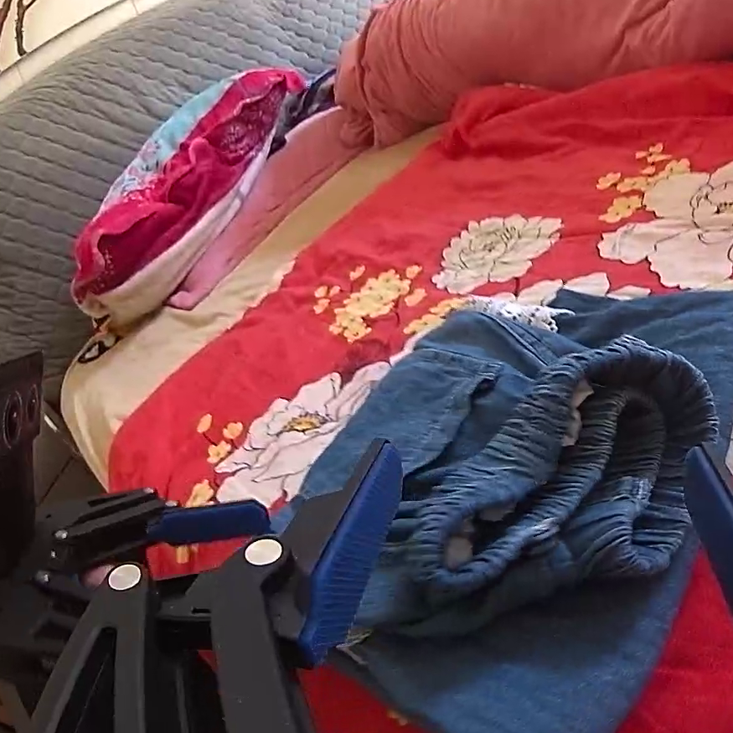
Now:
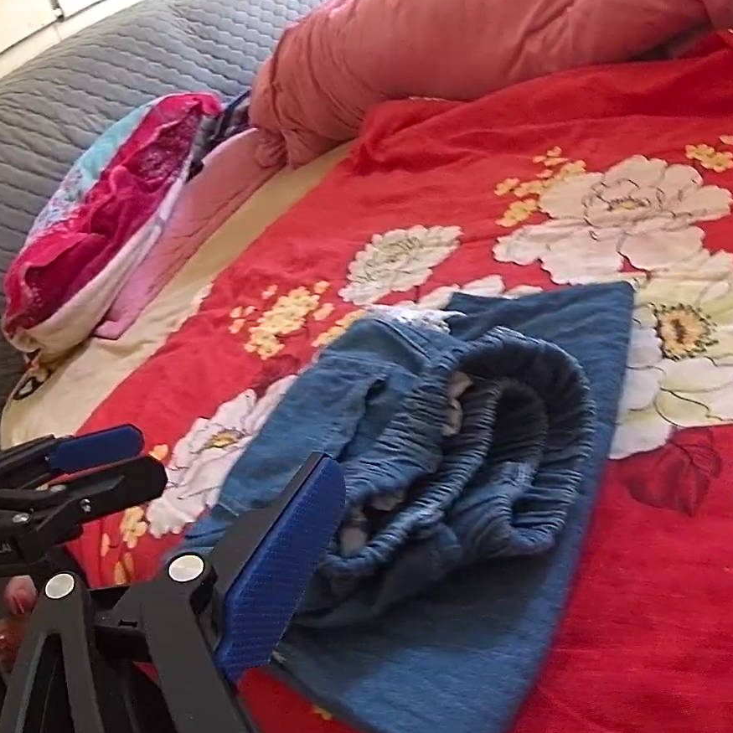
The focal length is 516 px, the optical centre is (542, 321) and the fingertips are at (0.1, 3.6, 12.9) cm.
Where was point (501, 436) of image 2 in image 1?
[617, 448]
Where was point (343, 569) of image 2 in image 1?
[448, 583]
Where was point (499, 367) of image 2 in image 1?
[624, 377]
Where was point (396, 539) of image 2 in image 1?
[508, 554]
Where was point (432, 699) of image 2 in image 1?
[529, 719]
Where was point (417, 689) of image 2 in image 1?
[514, 707]
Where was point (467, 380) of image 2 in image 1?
[589, 389]
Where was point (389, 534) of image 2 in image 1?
[500, 548]
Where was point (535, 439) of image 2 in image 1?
[651, 452]
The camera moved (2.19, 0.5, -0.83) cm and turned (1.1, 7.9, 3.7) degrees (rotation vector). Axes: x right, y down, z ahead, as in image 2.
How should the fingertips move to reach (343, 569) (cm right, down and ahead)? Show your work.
Match in image 1: (448, 583)
Lens distortion: too large to triangulate
Depth by eye ≈ 14.3 cm
Right of the camera ≈ -6.4 cm
Down from the camera ≈ 8.0 cm
From the fingertips = (right, down, depth) - fingertips = (-6.4, 8.0, 14.3) - (0.1, 3.6, 12.9) = (-6.5, 4.4, 1.4) cm
Between the fingers? no
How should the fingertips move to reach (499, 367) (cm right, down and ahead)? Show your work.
Match in image 1: (624, 377)
Lens distortion: small
Without the rotation = (624, 377) rotated by (-1.1, -7.9, -3.7) degrees = (556, 383)
Disparity in x = 556 - 499 = 57 px
Pixels from centre = 556 - 542 = 14 px
Depth = (focal length · move right - pixels from centre · move ahead) / disparity = (516 · 2.19 - 14 · (-0.83)) / 57 = (1130.04 - (-11.62)) / 57 = 1141.66 / 57 = 20.0 cm
Right of the camera = (x - centre x) · depth / focal length = (499 - 542) · 20.0 / 516 = -1.7 cm
Down from the camera = (y - centre y) · depth / focal length = (367 - 321) · 20.0 / 516 = 1.8 cm
From the fingertips = (right, down, depth) - fingertips = (-1.7, 1.8, 20.0) - (0.1, 3.6, 12.9) = (-1.8, -1.8, 7.1) cm
Between the fingers? no
